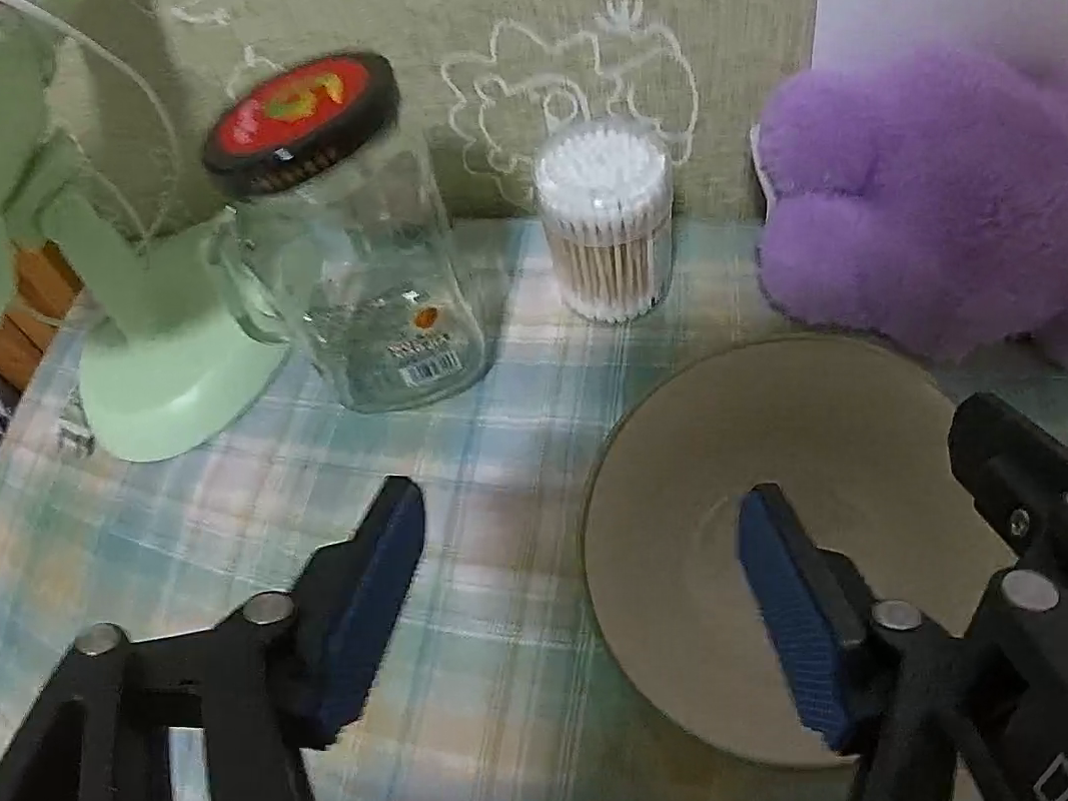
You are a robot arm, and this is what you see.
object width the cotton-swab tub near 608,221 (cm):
5.2
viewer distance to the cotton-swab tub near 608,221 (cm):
23.1
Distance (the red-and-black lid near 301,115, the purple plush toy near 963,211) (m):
0.240
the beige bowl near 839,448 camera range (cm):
17.6
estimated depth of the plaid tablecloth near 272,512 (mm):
238
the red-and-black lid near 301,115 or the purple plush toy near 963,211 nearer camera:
red-and-black lid
